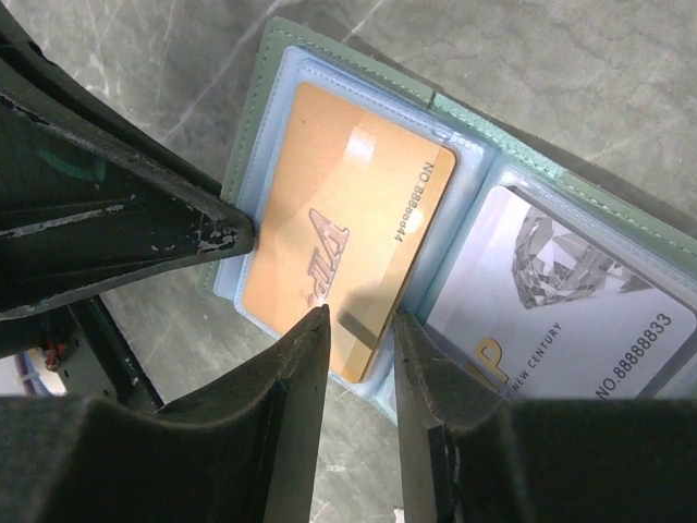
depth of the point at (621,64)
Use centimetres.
10 cm
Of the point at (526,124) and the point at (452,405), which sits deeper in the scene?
the point at (526,124)
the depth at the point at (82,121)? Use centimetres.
13 cm
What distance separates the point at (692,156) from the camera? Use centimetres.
10 cm
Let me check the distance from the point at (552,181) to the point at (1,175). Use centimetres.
15 cm
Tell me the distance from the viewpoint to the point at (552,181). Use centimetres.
11 cm
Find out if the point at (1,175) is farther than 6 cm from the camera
yes
